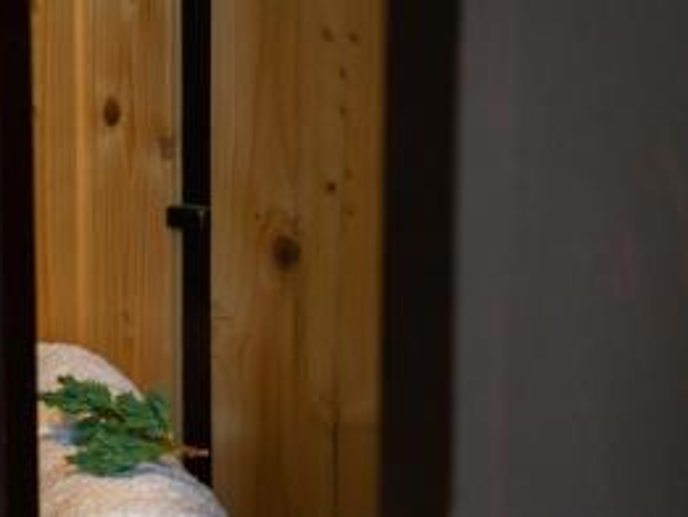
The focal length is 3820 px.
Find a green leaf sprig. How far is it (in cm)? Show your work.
Location: (114, 425)
Opposite edges: (40, 396), (204, 455)
Size in pixels = sqrt((204 - 40)^2 + (455 - 396)^2) = 174 px
Physical size: about 10.3 cm
Distance from the camera = focal length * physical size / size in pixels = 3820 * 10.3 / 174 = 226.1 cm
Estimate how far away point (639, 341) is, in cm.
171.8
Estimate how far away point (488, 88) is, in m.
1.662
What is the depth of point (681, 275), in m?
1.717
